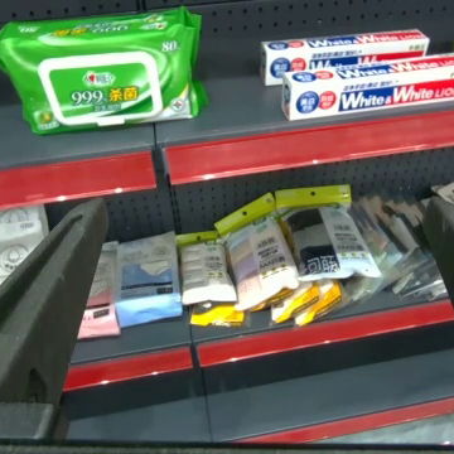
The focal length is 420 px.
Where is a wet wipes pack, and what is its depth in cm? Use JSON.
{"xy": [149, 300], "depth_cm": 73.6}
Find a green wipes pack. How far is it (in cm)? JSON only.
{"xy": [98, 69], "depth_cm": 41.1}
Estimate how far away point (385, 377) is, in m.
1.015
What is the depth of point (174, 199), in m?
0.837
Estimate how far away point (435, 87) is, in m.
0.458
